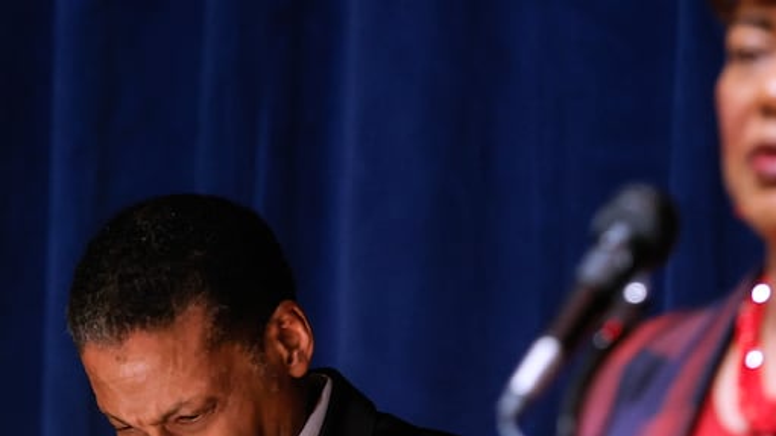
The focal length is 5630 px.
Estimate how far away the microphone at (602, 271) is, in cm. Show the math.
Opposite edges: (677, 212), (496, 409)
Real size across the view: about 14.3 cm
Apparent size = sqrt((677 - 496)^2 + (409 - 212)^2) = 268 px
Depth = focal length * real size / apparent size = 5630 * 14.3 / 268 = 300.4 cm
